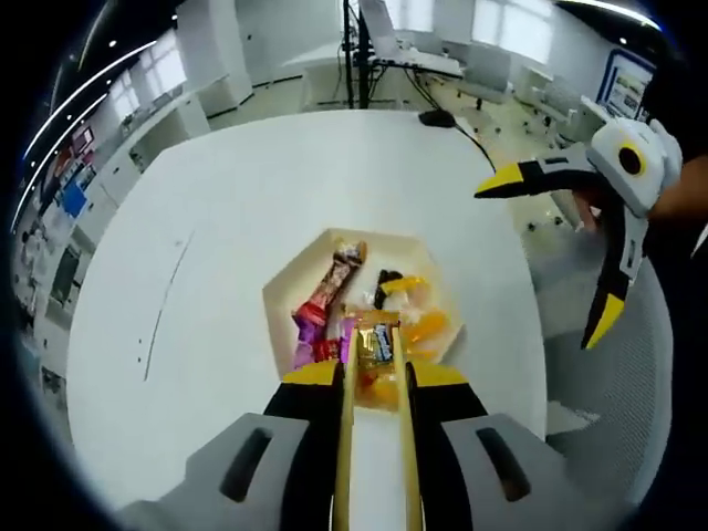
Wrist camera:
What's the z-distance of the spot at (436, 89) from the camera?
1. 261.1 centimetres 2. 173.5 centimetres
1
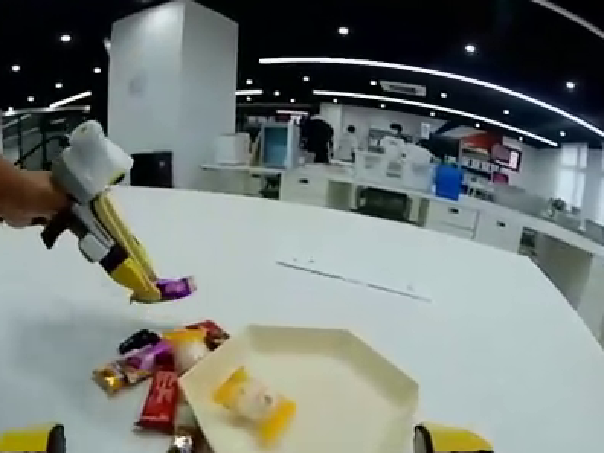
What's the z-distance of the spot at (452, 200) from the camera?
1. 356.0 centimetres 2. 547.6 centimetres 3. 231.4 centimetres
3
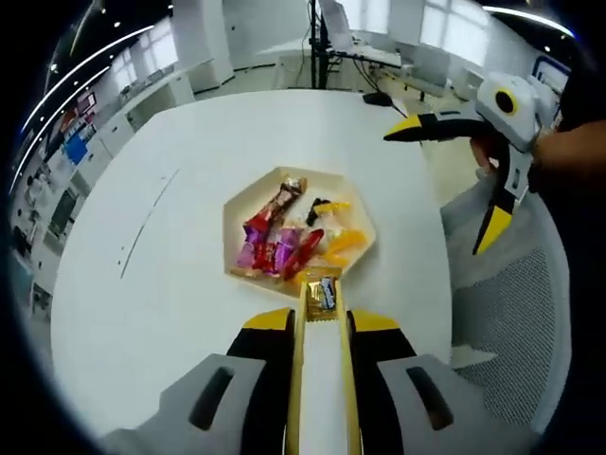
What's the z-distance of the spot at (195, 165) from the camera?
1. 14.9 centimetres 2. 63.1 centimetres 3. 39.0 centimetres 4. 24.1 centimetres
3
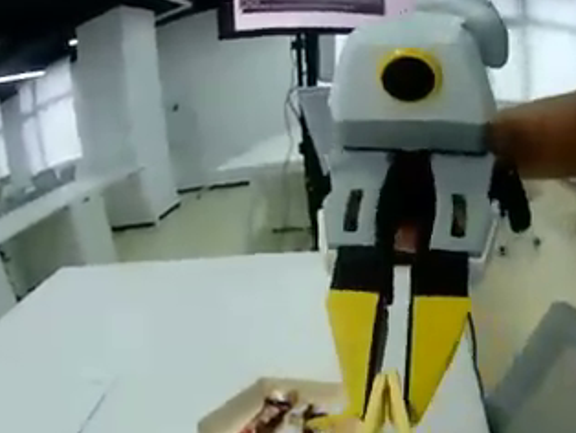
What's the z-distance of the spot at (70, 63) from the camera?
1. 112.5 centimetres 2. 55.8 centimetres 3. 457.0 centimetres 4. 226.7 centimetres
3
